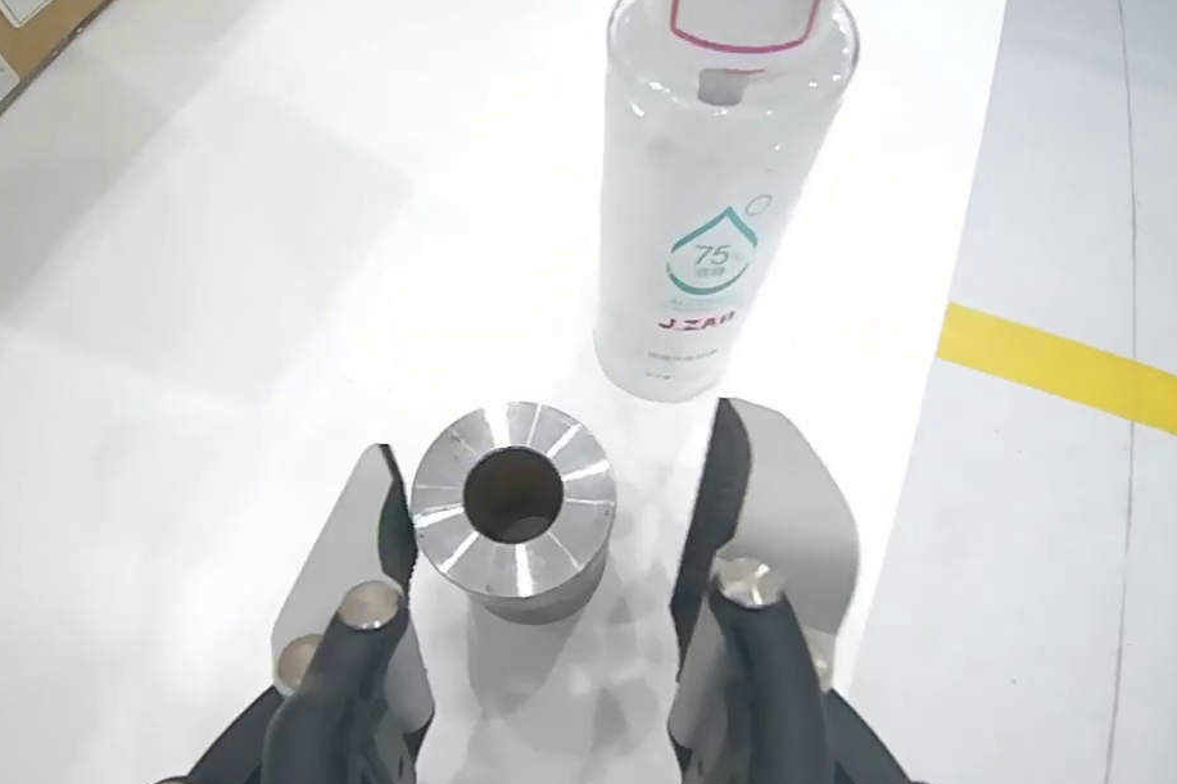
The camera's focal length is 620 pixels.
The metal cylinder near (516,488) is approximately 0.034 m in width.
